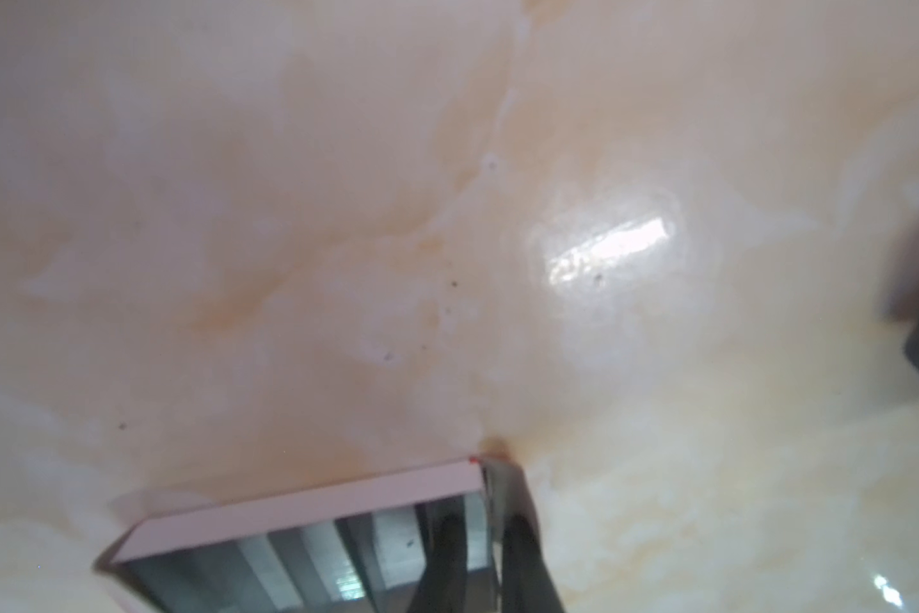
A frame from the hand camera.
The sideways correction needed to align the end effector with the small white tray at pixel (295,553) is 3.7 centimetres left.
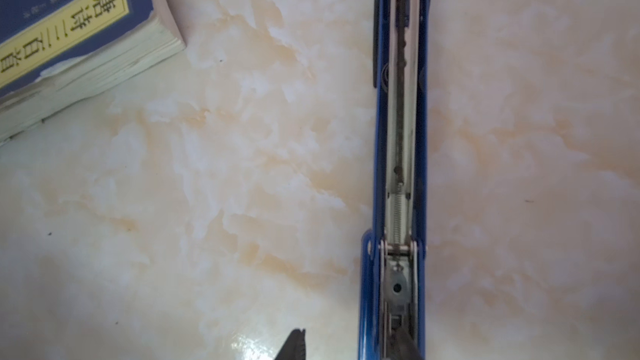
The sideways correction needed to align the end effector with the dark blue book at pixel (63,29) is 15.9 centimetres left.
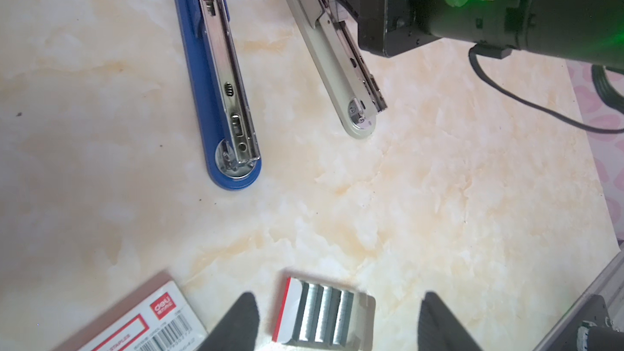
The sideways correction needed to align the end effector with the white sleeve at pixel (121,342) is 11.2 centimetres left.
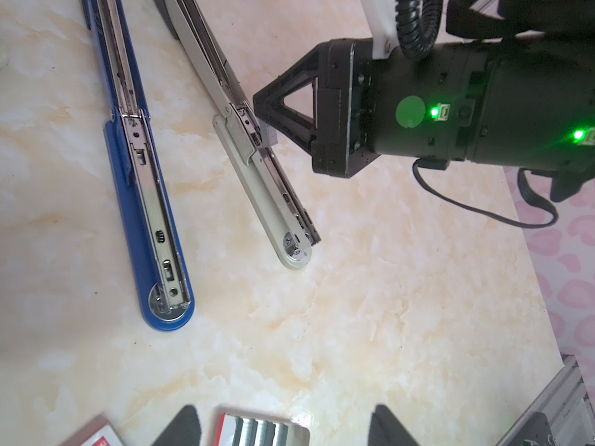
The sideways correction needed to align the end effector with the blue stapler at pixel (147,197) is 9.2 centimetres left.
